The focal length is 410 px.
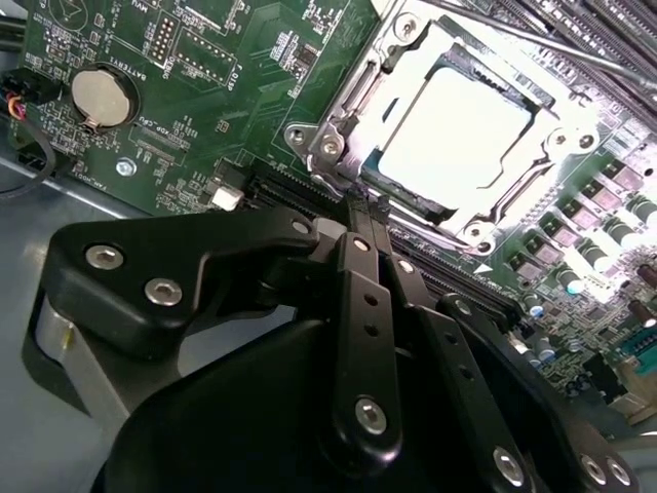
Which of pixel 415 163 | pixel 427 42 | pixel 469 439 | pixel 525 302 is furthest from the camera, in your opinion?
pixel 525 302

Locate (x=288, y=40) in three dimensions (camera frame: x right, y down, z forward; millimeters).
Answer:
(-13, -69, 136)

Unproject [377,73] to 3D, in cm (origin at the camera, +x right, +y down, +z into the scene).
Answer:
(1.7, -5.7, 13.6)

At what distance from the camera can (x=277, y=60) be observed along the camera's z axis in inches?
5.49

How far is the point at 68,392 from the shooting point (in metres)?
0.078

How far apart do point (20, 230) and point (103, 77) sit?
6.0 cm

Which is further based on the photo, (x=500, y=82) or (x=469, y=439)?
(x=500, y=82)

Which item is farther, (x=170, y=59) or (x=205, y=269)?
(x=170, y=59)

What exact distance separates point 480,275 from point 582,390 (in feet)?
0.343

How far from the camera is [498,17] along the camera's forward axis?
130 mm

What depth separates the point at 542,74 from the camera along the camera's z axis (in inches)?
5.46

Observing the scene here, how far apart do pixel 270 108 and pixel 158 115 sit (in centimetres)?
4.2

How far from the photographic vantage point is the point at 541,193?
0.537 ft

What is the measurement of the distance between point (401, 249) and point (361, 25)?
0.088 m

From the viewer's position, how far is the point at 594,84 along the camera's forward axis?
0.461 ft

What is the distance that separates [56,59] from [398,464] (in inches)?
6.45

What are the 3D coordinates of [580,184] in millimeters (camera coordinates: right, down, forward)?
(102, -24, 162)

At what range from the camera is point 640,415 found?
0.644 feet

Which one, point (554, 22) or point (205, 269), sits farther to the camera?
point (554, 22)

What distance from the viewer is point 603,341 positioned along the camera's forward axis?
0.684 feet

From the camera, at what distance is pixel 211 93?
0.479 feet

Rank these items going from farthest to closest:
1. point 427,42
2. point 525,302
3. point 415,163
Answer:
point 525,302, point 415,163, point 427,42

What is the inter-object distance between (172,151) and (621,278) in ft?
0.674
